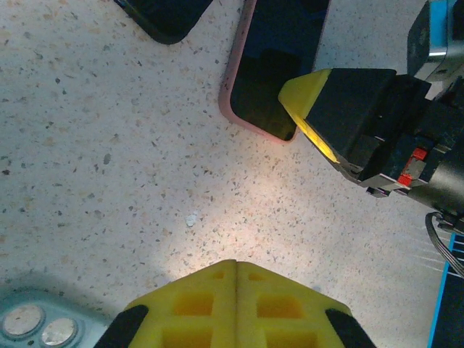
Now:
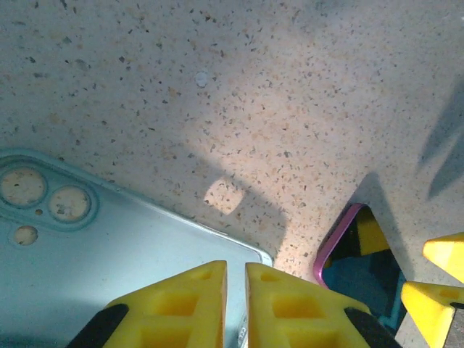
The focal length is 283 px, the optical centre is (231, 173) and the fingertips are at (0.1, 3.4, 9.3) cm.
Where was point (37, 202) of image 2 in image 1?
[31, 333]
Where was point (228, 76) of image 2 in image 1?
[212, 216]
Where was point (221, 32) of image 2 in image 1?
[214, 181]
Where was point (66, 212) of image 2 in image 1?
[53, 340]
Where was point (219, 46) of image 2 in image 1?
[210, 193]
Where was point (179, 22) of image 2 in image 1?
[183, 175]
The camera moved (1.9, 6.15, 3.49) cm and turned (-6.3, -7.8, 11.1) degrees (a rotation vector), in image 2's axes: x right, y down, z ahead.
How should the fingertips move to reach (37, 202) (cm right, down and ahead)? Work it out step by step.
In image 1: (31, 333)
Lens distortion: small
With the camera's turn undone = (31, 333) rotated by (6.3, 7.8, -11.1) degrees = (119, 312)
Shift in y = 312 − 202 = 110 px
Pixels from centre = 312 − 173 = 139 px
Depth = (focal length × move down − pixels from centre × move ahead) / shift = (283 × 6.15 − 139 × 3.49) / 110 = (1740.45 − 485.11) / 110 = 1255.34 / 110 = 11.4 cm
Right of the camera = (x − centre x) × depth / focal length = (37 − 231) × 11.4 / 283 = -7.8 cm
Down from the camera = (y − centre y) × depth / focal length = (202 − 173) × 11.4 / 283 = 1.2 cm
From the fingertips = (right, down, depth) − fingertips = (-7.8, 1.2, 11.4) − (0.1, 3.4, 9.3) = (-7.9, -2.2, 2.1) cm
Between the fingers? no
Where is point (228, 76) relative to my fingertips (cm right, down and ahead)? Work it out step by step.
In image 1: (212, 216)
Lens distortion: small
With the camera's turn undone = (212, 216) rotated by (6.3, 7.8, -11.1) degrees = (256, 184)
Shift in y = 184 − 76 = 108 px
Pixels from centre = 184 − 173 = 11 px
Depth = (focal length × move down − pixels from centre × move ahead) / shift = (283 × 6.15 − 11 × 3.49) / 108 = (1740.45 − 38.39) / 108 = 1702.06 / 108 = 15.8 cm
Right of the camera = (x − centre x) × depth / focal length = (228 − 231) × 15.8 / 283 = -0.2 cm
Down from the camera = (y − centre y) × depth / focal length = (76 − 173) × 15.8 / 283 = -5.4 cm
From the fingertips = (right, down, depth) − fingertips = (-0.2, -5.4, 15.8) − (0.1, 3.4, 9.3) = (-0.3, -8.8, 6.5) cm
Between the fingers? no
